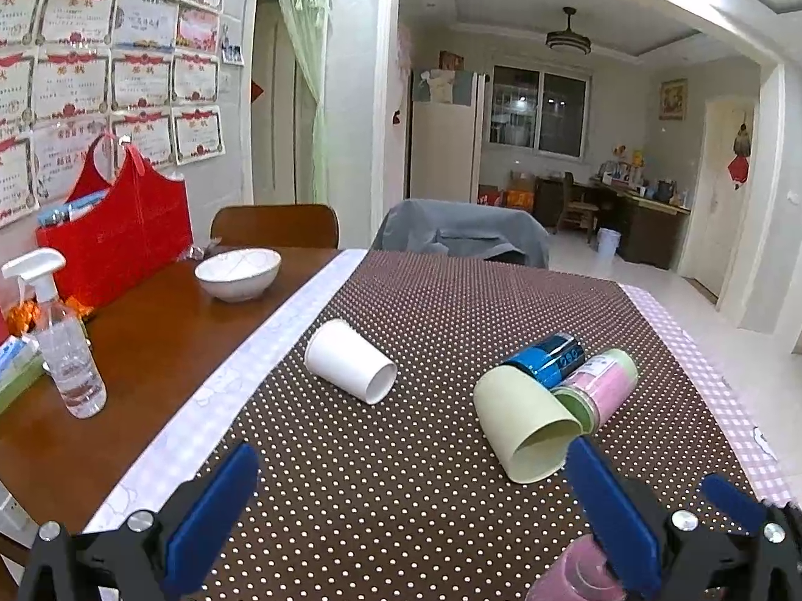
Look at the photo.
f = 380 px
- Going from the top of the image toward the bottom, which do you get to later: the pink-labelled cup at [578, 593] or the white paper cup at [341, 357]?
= the pink-labelled cup
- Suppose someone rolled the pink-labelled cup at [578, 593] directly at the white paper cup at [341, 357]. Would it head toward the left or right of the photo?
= left
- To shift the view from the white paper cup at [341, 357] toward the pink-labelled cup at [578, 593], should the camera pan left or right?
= right
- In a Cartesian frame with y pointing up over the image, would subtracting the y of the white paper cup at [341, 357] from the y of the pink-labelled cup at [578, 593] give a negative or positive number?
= negative
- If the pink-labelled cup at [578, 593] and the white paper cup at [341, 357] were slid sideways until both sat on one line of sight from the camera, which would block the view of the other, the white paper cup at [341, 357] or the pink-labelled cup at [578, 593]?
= the pink-labelled cup
